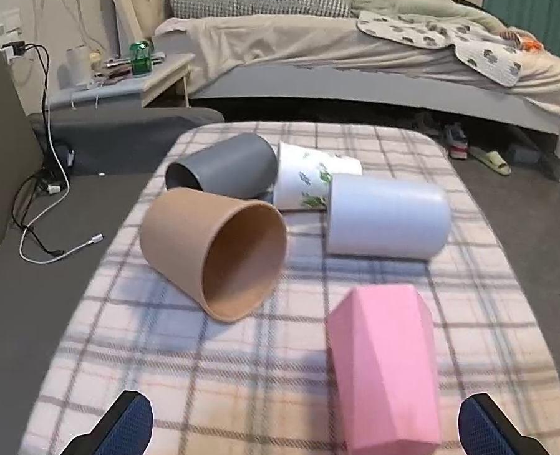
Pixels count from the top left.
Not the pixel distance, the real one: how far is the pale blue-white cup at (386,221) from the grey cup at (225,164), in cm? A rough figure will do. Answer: Around 16 cm.
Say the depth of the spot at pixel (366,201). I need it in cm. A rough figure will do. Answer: Around 30 cm.
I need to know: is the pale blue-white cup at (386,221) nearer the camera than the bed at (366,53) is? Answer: Yes.
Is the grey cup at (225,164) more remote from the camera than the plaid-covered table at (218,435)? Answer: Yes.
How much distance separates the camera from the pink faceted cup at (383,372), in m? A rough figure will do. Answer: Around 0.18 m.
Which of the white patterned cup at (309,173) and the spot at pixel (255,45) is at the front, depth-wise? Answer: The white patterned cup at (309,173).
